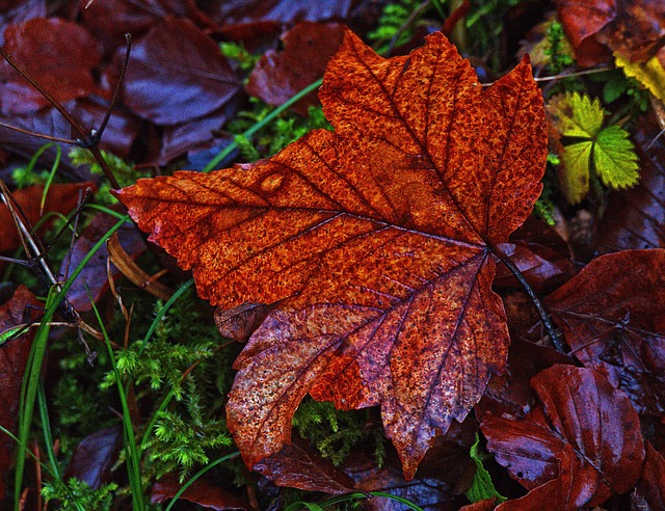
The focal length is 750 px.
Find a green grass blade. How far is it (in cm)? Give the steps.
Pixel: (38, 358)
Opposite edges: (16, 510), (126, 215)
Size in the image = √((126 - 16)² + (510 - 215)²) = 315 px
Physical size ≈ 7.7 cm
Distance = focal length × physical size / size in the image = 750 × 7.7 / 315 = 18.3 cm
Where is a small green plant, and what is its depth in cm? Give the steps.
Pixel: (591, 146)
Opposite edges: (564, 95), (614, 188)
Size in the image = √((614 - 564)² + (188 - 95)²) = 106 px
Physical size ≈ 2.9 cm
Distance = focal length × physical size / size in the image = 750 × 2.9 / 106 = 20.5 cm
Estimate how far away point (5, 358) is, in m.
0.199
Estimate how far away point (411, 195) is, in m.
0.174
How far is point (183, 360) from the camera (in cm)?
20.1
